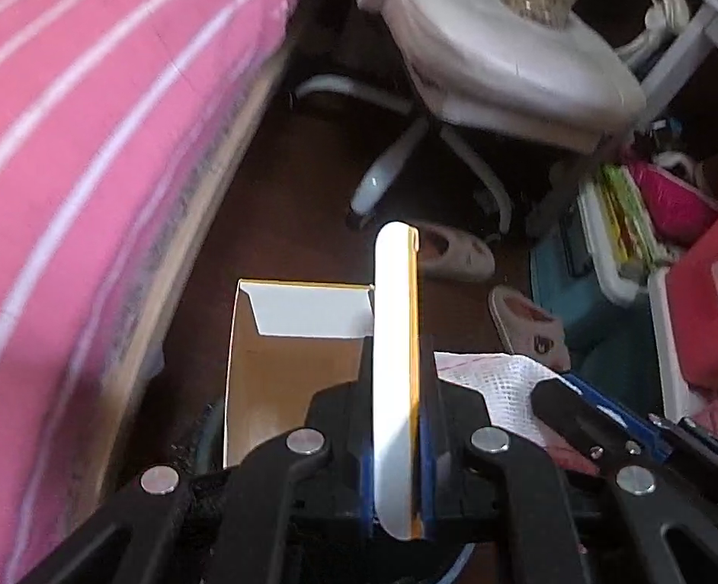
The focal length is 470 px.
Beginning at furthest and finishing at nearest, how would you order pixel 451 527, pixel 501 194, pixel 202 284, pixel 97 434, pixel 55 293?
pixel 501 194, pixel 202 284, pixel 97 434, pixel 55 293, pixel 451 527

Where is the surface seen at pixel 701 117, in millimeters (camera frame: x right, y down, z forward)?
(754, -365, 779)

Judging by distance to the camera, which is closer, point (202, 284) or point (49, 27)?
point (49, 27)

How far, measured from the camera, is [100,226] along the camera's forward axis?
0.306 meters

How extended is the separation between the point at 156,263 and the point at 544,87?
56.3 cm

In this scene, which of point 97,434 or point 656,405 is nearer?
point 97,434

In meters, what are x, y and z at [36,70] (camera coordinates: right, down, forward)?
(-0.249, -0.154, 0.262)

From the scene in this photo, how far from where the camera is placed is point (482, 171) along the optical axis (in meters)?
0.966

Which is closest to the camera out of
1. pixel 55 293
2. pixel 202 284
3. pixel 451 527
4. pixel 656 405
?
pixel 451 527

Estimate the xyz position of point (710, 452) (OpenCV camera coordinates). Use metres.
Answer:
(0.147, 0.075, 0.152)

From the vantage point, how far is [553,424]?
0.169 metres

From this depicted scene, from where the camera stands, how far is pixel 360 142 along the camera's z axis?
3.544 feet

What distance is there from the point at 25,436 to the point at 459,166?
1.110 metres

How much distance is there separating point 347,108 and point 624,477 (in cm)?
116.7

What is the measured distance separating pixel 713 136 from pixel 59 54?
45.44 inches

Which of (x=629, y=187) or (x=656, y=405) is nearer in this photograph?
(x=656, y=405)

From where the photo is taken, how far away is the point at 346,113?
1116 mm

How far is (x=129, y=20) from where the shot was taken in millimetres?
330

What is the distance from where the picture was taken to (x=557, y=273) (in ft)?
3.018

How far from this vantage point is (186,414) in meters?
0.655

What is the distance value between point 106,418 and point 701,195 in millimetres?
986

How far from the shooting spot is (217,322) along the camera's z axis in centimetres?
74.7

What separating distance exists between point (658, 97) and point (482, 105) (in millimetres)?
427
